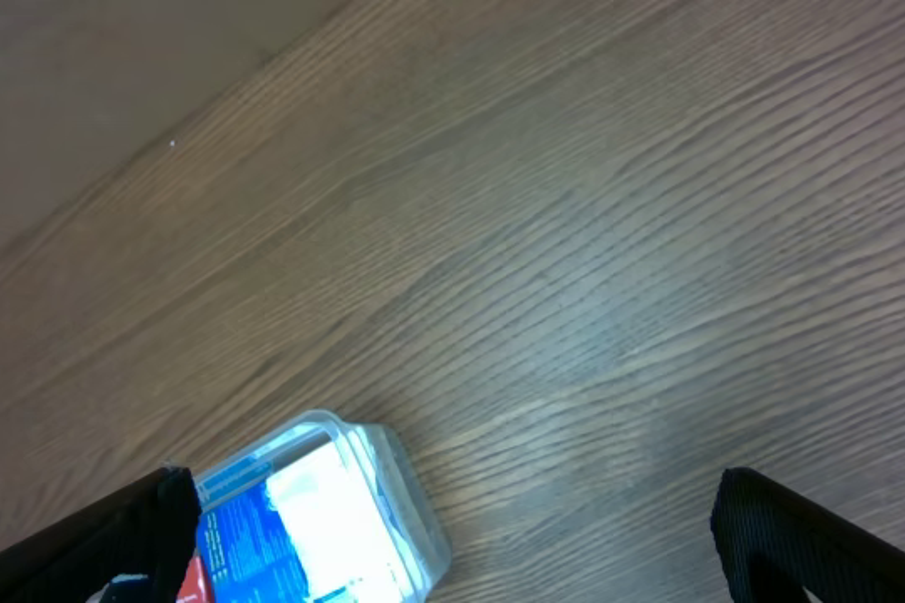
Compute the lateral displacement of the container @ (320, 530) from the center of the fingertips.
(A) right: 3.3 inches
(B) left: 3.3 inches
B
How far forward until the jaws are level with the container?
(A) 7.4 inches
(B) 5.2 inches
A
In the wrist image, what vertical offset does the container have from the end effector's pointing axis?
(A) down: 8.4 inches
(B) up: 8.4 inches
A
